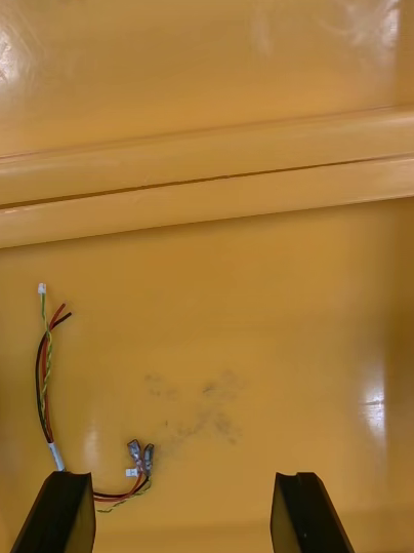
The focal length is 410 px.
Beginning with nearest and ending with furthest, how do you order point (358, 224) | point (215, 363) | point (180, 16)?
point (180, 16)
point (358, 224)
point (215, 363)

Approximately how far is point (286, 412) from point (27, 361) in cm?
16.6

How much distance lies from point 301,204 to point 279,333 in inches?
4.20

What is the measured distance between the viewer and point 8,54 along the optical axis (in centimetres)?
19.2

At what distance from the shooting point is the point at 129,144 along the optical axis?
18.6 centimetres

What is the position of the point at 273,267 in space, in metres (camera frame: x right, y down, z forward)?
(0.037, -0.005, 0.230)

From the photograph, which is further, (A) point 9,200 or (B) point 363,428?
(B) point 363,428

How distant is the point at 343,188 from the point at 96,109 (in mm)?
127

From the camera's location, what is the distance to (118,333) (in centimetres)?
23.8

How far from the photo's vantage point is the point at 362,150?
15.0 cm

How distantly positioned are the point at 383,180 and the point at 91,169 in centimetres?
10.8

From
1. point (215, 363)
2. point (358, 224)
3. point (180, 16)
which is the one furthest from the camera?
point (215, 363)

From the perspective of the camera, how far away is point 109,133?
205 mm

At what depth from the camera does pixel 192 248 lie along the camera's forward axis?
225 mm

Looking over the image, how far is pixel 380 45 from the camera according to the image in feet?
0.657

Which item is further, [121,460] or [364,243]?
[121,460]

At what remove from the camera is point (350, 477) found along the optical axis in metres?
0.277

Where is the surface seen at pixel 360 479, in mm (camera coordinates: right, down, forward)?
(105, 140, 278)

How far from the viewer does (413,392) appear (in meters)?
0.258

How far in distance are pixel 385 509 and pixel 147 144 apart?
294 millimetres

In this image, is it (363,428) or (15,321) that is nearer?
(15,321)

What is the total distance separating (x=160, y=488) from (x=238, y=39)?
27.5 centimetres

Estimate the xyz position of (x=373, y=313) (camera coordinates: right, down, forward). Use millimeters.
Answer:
(97, 22, 241)
